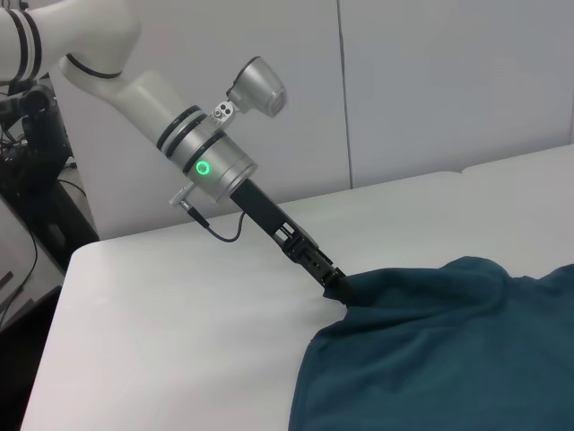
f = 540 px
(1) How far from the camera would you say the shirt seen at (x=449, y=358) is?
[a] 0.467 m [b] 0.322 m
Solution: a
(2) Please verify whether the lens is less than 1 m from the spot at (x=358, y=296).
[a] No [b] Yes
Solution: b
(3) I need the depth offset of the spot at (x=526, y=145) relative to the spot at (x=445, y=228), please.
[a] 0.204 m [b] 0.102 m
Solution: a
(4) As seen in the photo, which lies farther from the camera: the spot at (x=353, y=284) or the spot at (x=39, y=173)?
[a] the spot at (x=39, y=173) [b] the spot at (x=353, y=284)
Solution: a
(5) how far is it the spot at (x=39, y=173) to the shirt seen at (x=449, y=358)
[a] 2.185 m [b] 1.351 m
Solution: b
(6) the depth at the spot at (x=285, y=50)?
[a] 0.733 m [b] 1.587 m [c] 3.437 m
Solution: a
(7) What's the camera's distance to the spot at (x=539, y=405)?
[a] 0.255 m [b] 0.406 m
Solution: b
